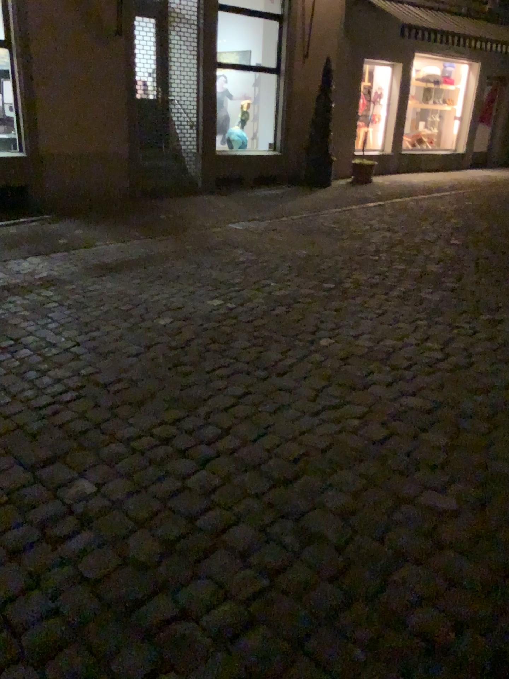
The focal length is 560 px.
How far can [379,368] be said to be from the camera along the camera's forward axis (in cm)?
317

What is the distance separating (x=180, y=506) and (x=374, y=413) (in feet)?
3.52

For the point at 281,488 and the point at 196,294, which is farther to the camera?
the point at 196,294

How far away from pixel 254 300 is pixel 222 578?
296 centimetres

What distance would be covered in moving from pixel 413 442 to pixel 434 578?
78 centimetres

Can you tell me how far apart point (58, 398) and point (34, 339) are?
3.44 ft

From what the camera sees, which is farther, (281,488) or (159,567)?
(281,488)

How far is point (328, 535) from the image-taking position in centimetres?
190

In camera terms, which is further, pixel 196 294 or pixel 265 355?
pixel 196 294

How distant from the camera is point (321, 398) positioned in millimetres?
2857

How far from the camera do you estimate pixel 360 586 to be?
1.69 metres

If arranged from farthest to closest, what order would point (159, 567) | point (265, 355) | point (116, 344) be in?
point (116, 344) > point (265, 355) > point (159, 567)

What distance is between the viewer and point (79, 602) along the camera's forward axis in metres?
1.69

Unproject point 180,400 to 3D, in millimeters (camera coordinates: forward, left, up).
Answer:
(2887, 378, -354)

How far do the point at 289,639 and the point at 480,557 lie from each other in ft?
2.26

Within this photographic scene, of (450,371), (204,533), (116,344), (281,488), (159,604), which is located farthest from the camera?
(116,344)

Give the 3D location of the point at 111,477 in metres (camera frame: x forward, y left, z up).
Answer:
(2.27, 0.58, -0.59)

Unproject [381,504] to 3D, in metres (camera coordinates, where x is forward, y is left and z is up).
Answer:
(2.05, -0.47, -0.63)

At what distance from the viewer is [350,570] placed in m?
1.76

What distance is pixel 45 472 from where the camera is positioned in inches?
92.0

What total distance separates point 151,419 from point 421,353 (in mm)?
1668

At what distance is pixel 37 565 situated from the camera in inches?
72.3

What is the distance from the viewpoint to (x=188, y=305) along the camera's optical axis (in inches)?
175
